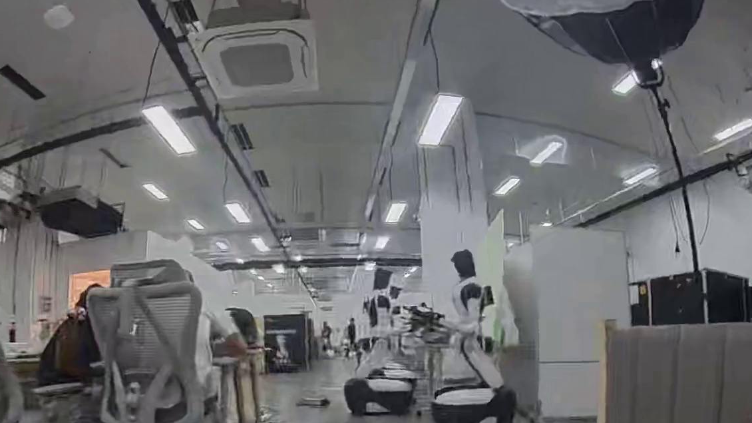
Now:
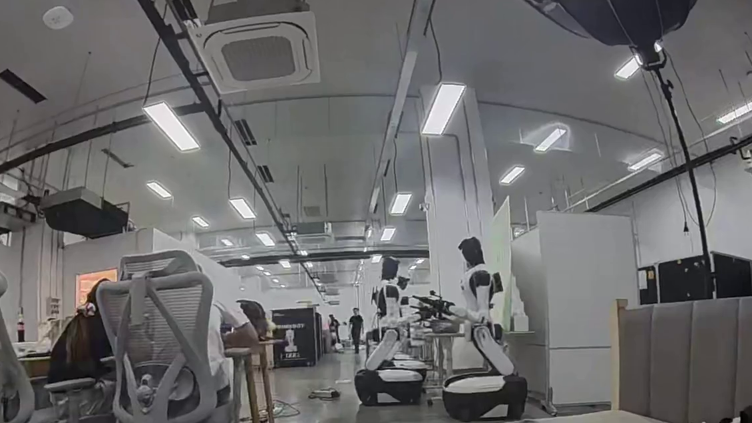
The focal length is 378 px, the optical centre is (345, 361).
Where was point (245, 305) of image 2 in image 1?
[235, 313]
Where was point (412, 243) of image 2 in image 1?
[406, 251]
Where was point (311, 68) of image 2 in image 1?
[309, 75]
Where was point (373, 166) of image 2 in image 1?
[369, 175]
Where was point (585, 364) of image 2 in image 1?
[575, 378]
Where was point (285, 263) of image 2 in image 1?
[278, 268]
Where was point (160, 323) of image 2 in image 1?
[149, 332]
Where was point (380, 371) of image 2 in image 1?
[370, 380]
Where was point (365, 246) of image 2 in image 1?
[358, 253]
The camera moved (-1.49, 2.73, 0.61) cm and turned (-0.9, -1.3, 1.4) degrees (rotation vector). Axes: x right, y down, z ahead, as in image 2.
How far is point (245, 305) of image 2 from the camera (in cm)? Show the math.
Same point in image 1: (235, 313)
Lens distortion: small
Without the rotation = (235, 313) rotated by (0.9, 1.3, -1.4) degrees = (243, 310)
Disparity in y = 310 - 305 = 5 px, too small to triangulate
Depth by eye ≈ 216.1 cm
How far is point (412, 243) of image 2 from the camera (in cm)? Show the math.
Same point in image 1: (406, 251)
Lens distortion: small
Without the rotation = (406, 251) rotated by (0.9, 1.3, -1.4) degrees = (412, 243)
Disparity in x = 412 - 412 = 0 px, too small to triangulate
Depth by eye ≈ 760.9 cm
